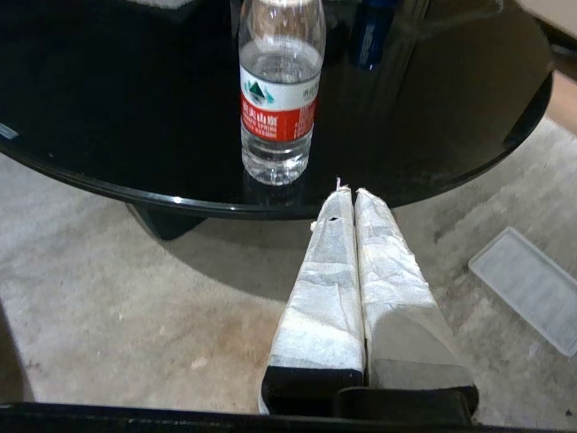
Question: Is the distance from the camera to the spot at column 70, row 297 smaller than the distance from the camera to the spot at column 183, row 73?
a: No b: Yes
Answer: a

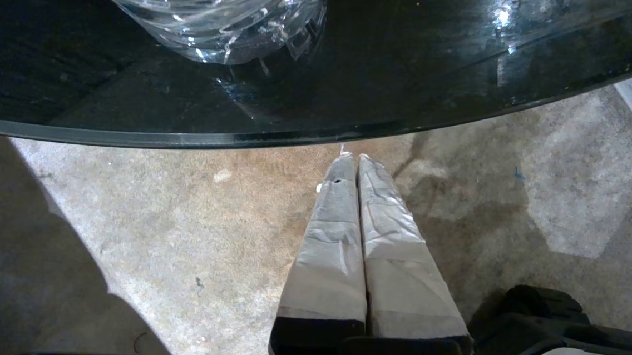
Question: Is the distance from the camera to the spot at column 1, row 300 smaller than the distance from the camera to the spot at column 507, row 343?
a: Yes b: No
Answer: b

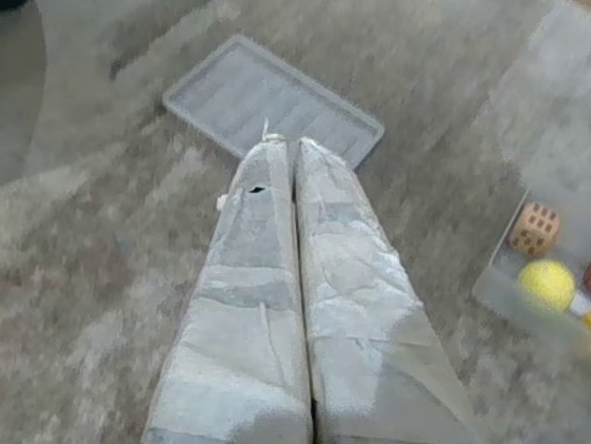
Question: Is the distance from the camera to the spot at column 523, row 292 smaller than the distance from the camera to the spot at column 256, row 1?
a: No b: Yes
Answer: b

